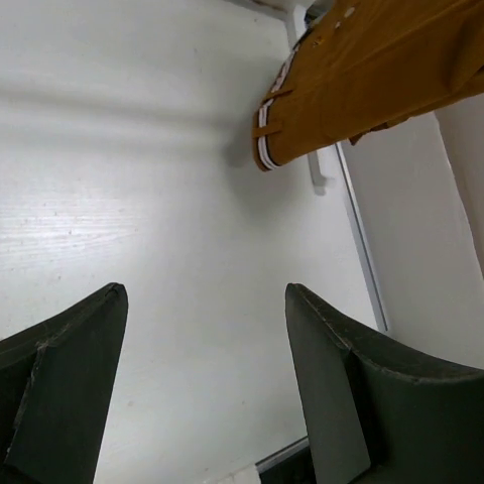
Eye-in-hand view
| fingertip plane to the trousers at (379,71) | 29.3 cm |
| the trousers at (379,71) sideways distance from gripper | 16.2 cm right |
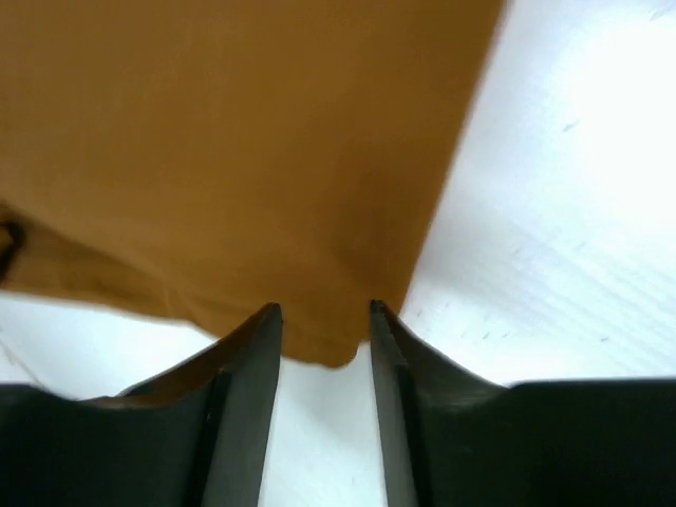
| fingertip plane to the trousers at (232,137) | 8.9 cm |
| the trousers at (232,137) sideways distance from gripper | 4.5 cm left |
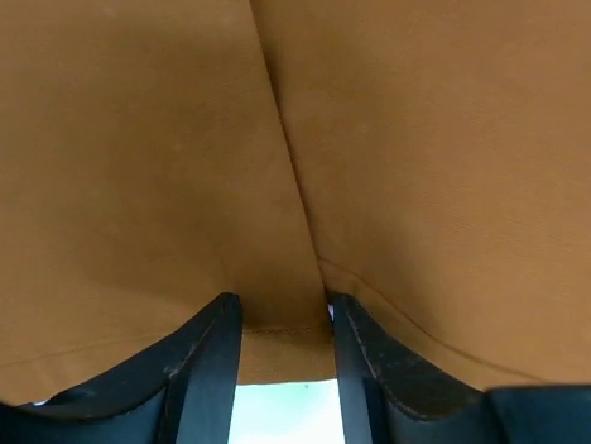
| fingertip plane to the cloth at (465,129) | 1.7 cm |
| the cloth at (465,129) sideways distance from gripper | 4.5 cm right |
